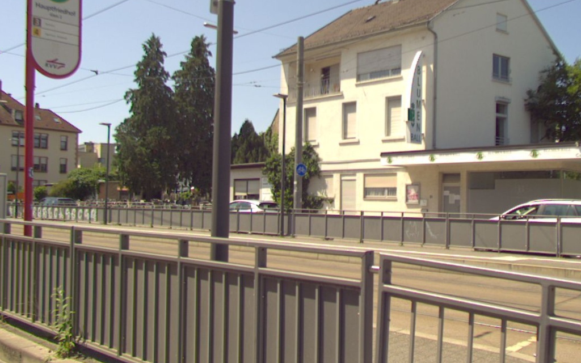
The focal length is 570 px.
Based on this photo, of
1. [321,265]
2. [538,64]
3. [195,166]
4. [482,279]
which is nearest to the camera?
[482,279]

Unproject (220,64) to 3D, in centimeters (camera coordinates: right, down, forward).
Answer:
(-42, -68, 346)

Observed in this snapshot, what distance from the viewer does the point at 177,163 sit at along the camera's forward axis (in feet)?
174

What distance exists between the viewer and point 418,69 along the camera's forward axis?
27663 mm

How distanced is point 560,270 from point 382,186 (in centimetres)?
1968

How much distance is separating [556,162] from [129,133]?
38.1m

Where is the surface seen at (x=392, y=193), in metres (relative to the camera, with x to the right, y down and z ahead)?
(5.32, 0.62, 29.14)

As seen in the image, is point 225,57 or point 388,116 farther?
point 388,116

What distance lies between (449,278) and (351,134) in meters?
20.8

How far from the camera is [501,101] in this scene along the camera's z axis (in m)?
30.2

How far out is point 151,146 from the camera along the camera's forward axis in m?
50.0

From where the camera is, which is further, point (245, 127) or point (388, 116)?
point (245, 127)

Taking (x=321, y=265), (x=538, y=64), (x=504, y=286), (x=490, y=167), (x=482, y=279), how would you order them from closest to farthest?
(x=504, y=286), (x=482, y=279), (x=321, y=265), (x=490, y=167), (x=538, y=64)

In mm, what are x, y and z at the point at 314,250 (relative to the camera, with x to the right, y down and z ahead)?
(618, 1680, 14110)

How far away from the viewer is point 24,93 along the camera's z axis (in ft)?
18.8

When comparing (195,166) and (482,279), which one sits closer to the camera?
(482,279)

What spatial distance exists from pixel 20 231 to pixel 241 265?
8056 mm

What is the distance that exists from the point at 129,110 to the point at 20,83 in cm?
4809

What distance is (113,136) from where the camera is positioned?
170 feet

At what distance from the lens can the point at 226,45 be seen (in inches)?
136

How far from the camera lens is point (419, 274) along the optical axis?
1160 cm

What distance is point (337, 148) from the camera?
31.7m

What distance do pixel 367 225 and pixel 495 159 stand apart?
9175 millimetres
